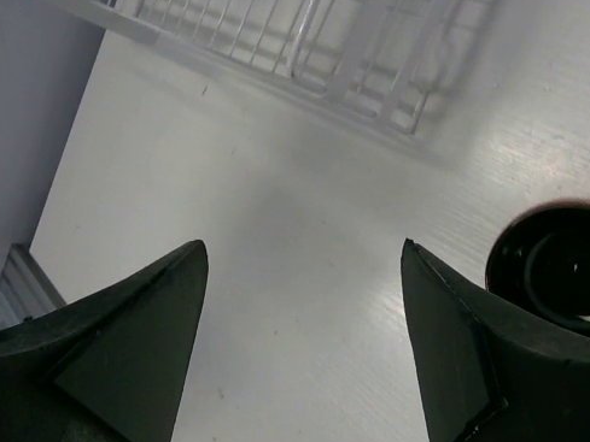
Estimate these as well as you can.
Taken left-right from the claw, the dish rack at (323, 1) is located 7 millimetres to the right.
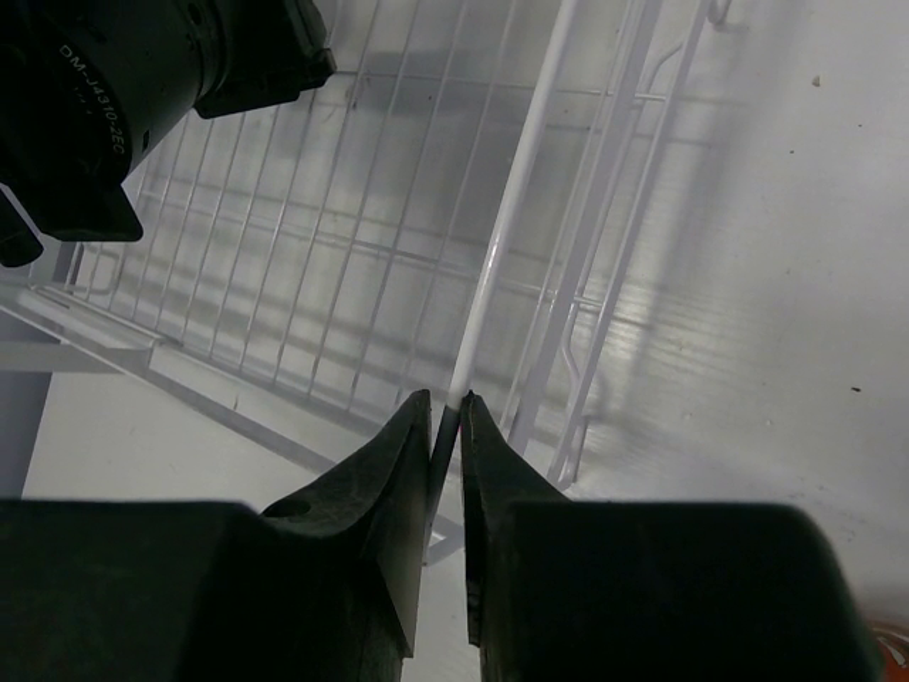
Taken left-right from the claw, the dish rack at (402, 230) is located 32 millimetres to the left.
